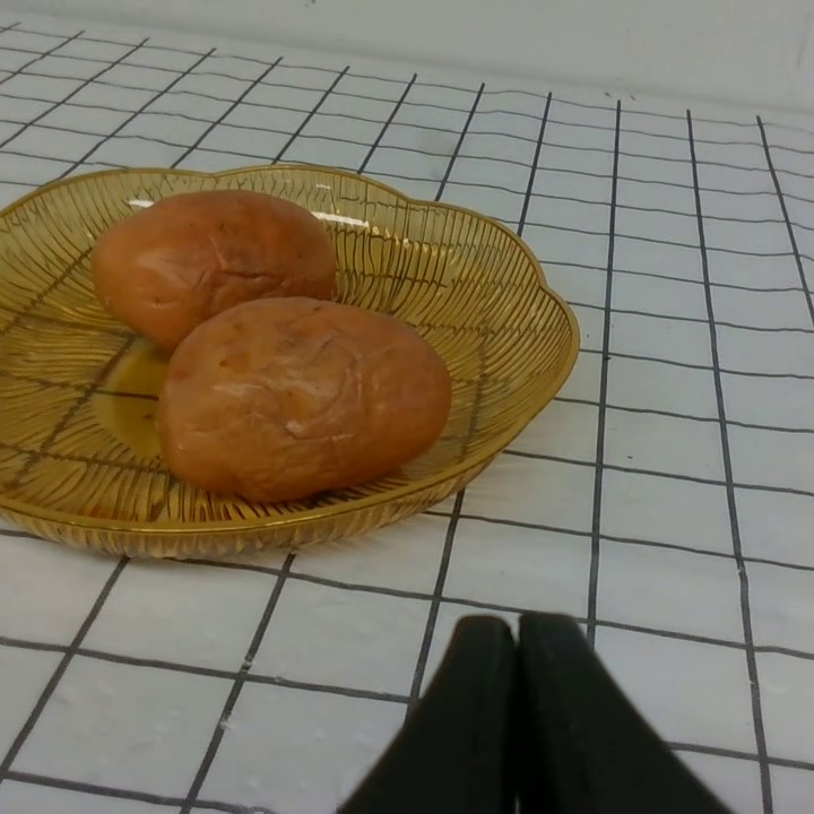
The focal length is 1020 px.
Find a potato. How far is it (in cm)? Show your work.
Location: (308, 382)
Edges: (159, 399), (450, 399)
Apparent span = 450 - 159 = 291 px
Real span ≈ 9.3 cm
Depth = focal length × real span / apparent span = 1020 × 9.3 / 291 = 32.6 cm
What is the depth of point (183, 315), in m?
0.383
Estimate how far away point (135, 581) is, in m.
0.319
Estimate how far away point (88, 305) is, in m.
0.444
